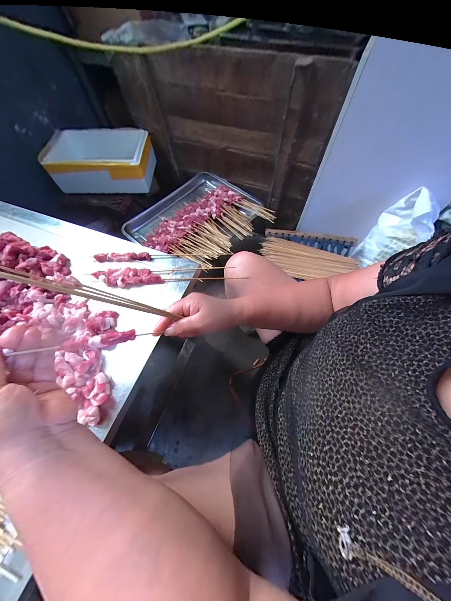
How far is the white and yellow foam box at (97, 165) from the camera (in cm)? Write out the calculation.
Opposite edges: (38, 160), (156, 160)
Physical span ≈ 43.4 cm
Span in the image = 156 − 38 = 118 px
Focal length ≈ 200 px
Distance = focal length × physical span ÷ span in the image = 200 × 43.4 ÷ 118 = 73.6 cm
